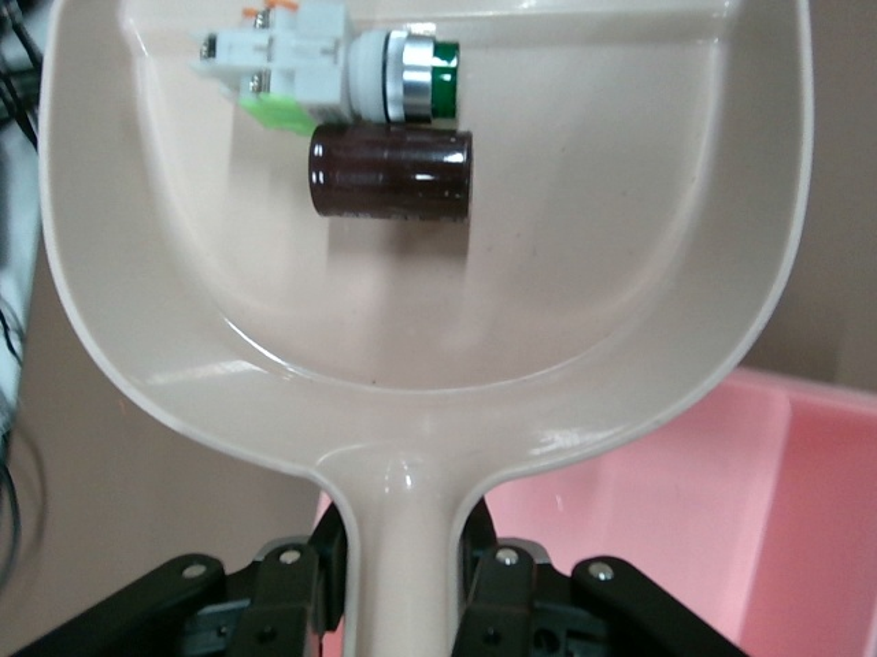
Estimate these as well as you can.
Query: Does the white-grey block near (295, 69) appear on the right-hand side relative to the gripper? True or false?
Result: false
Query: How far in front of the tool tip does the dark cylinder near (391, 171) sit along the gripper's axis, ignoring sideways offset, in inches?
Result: 1.1 inches
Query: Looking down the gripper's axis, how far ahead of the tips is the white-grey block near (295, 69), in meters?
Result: 0.025 meters
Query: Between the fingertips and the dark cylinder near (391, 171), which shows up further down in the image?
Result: the fingertips
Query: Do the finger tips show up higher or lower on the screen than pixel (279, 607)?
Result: higher
